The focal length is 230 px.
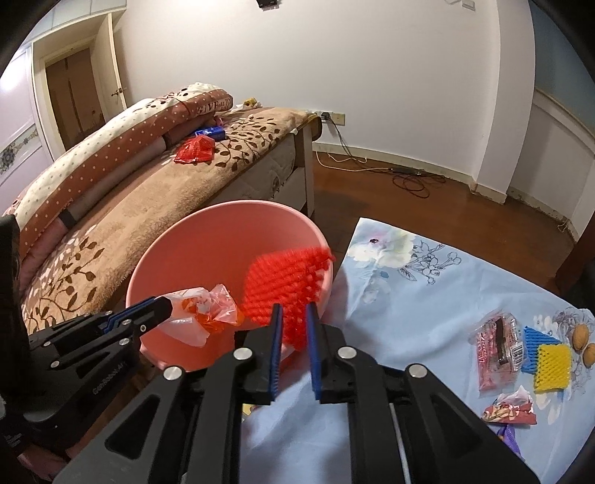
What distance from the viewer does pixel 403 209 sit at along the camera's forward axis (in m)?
1.122

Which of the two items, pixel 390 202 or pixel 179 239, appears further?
pixel 390 202

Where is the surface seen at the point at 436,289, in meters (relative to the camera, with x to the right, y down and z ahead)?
(0.156, 0.041, 0.217)

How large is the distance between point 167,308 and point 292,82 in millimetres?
1703

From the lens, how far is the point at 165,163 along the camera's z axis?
462 mm

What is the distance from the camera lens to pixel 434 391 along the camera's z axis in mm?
53

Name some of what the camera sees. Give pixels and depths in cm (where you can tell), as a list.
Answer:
- dark brown wooden floor (428, 209): 111.2 cm
- white wall (335, 56)
- beige leaf-patterned blanket (156, 201): 36.3 cm
- wooden door (74, 93)

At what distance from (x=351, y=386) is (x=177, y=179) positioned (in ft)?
1.554

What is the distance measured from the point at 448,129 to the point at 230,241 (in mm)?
1567

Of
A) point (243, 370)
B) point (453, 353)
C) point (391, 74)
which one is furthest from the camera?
point (391, 74)

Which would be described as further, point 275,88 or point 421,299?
point 275,88

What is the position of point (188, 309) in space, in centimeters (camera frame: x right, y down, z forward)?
(-8.8, 4.7, 17.0)

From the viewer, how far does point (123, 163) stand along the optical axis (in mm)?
413

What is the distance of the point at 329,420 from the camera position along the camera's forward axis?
0.145 metres

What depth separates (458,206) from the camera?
1124 mm

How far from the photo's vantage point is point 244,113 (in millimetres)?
722

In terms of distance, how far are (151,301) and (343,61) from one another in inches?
64.03

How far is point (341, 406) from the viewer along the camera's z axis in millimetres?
152
